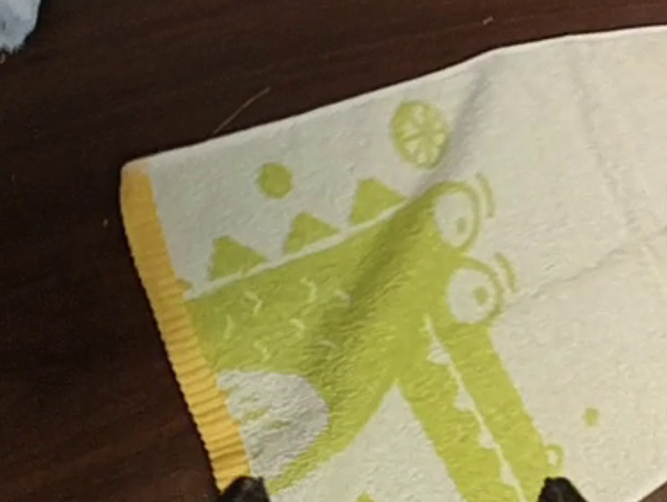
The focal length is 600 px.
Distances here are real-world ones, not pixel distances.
Give me the direct distance from pixel 555,330 to pixel 189,454. 17.3 cm.
Which is at a greater distance from the camera, pixel 185,458 or pixel 555,330? Pixel 555,330.
Next: pixel 22,415 or pixel 539,282, which is closer to the camera? Pixel 22,415.
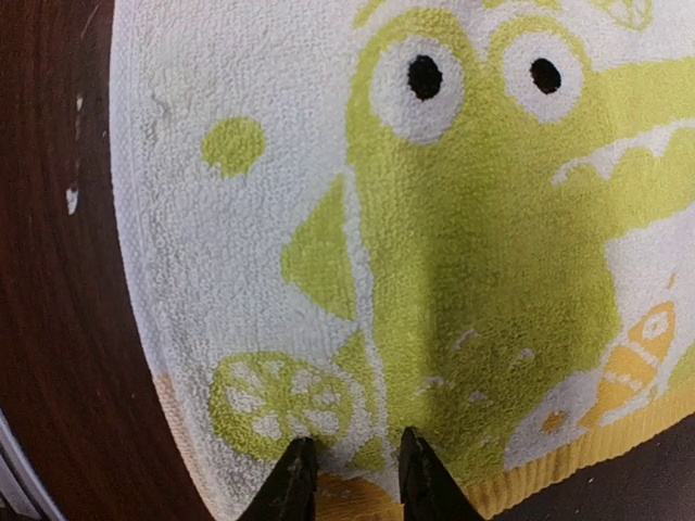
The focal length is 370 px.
Give me the direct distance from pixel 453,444 to pixel 174,326. 8.4 cm.
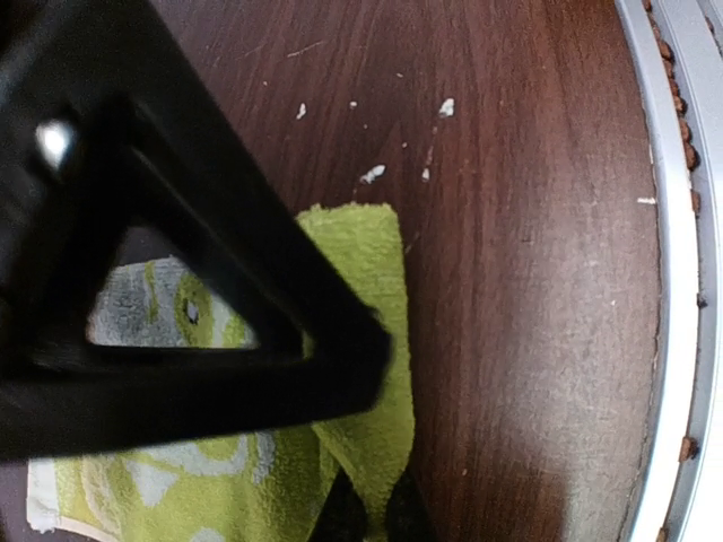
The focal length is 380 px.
Give me the direct distance from pixel 347,484 to pixel 609,14. 17.8 cm.
